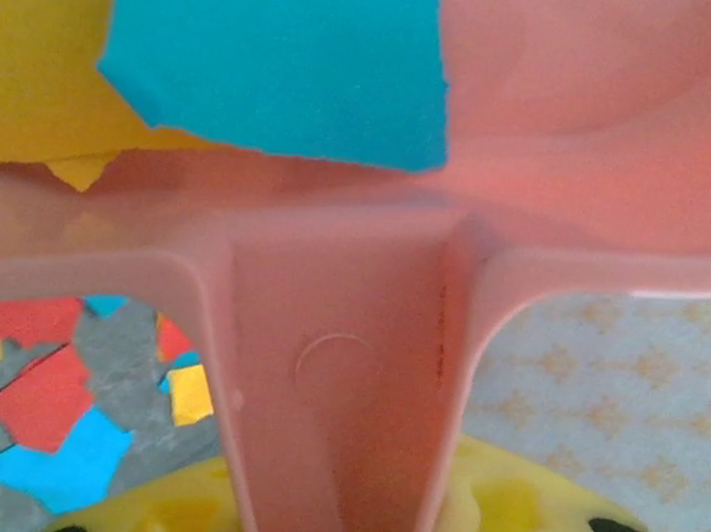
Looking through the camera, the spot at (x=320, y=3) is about 2.5 inches away.
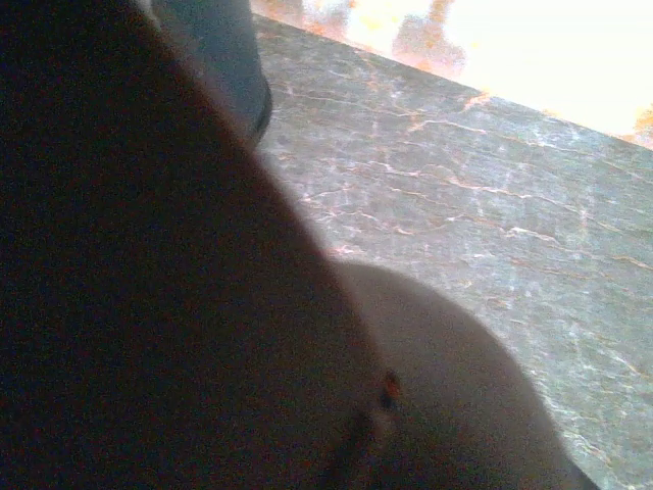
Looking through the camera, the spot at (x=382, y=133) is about 15.1 inches away.
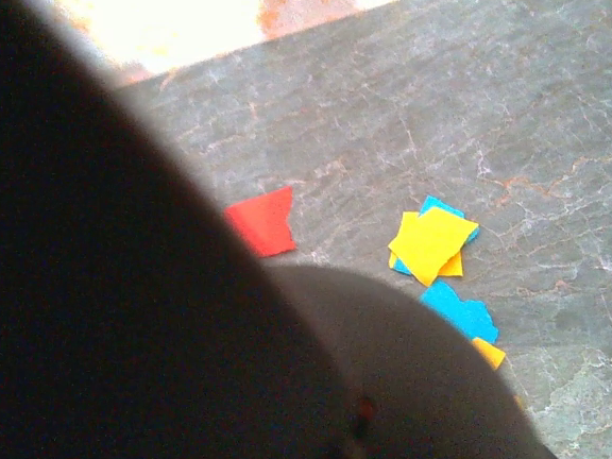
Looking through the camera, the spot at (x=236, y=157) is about 16.1 inches away.
